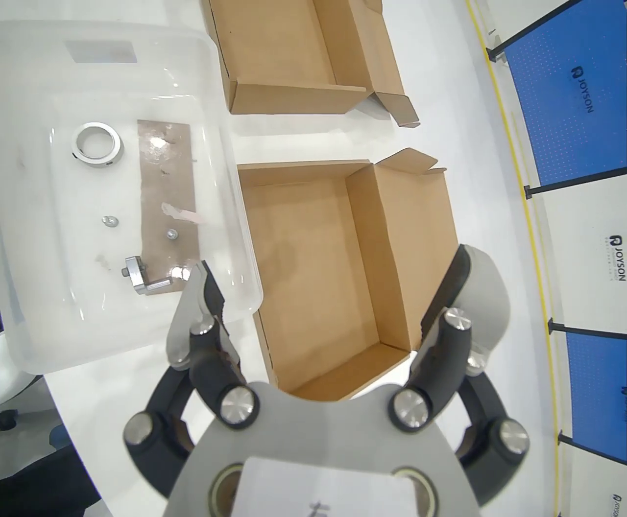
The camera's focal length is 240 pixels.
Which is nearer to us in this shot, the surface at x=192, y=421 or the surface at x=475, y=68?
Should be the surface at x=192, y=421.
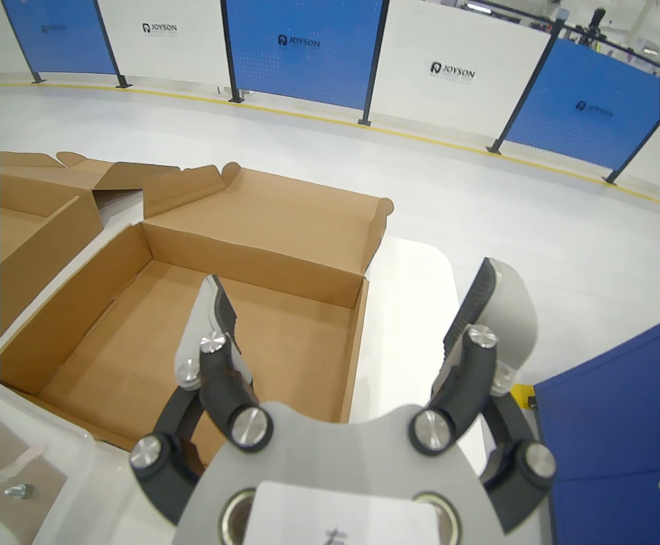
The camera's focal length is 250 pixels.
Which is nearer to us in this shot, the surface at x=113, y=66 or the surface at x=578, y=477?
Should be the surface at x=578, y=477.
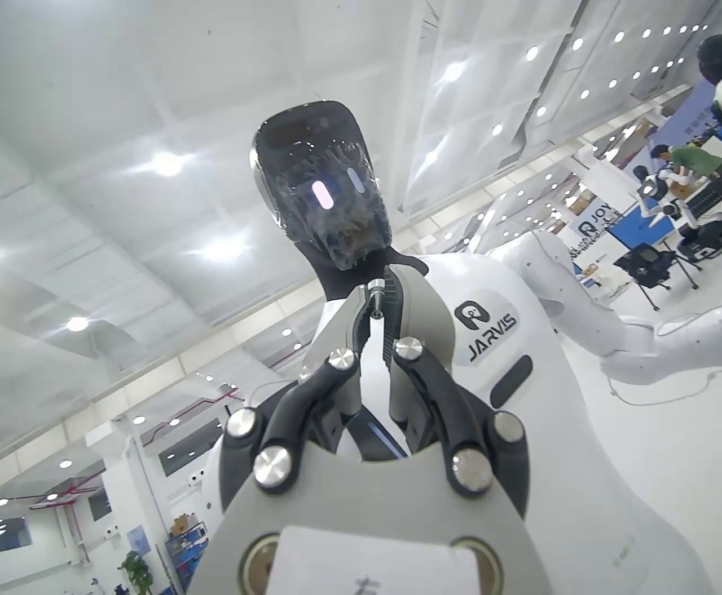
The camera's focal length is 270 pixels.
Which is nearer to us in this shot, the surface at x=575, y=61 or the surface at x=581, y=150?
Should be the surface at x=575, y=61.
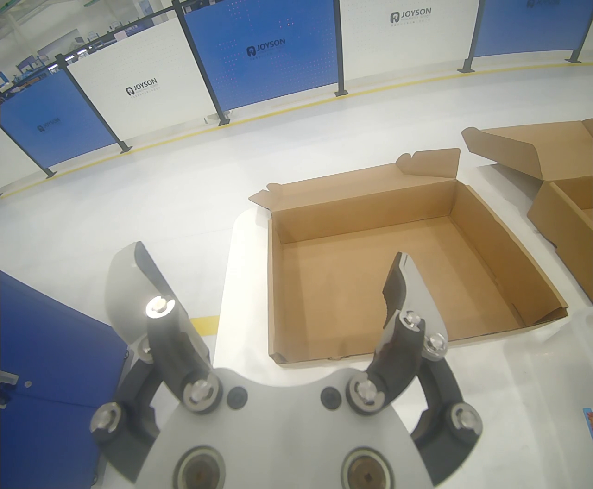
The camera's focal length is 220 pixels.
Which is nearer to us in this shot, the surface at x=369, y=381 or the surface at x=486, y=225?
Should be the surface at x=369, y=381.
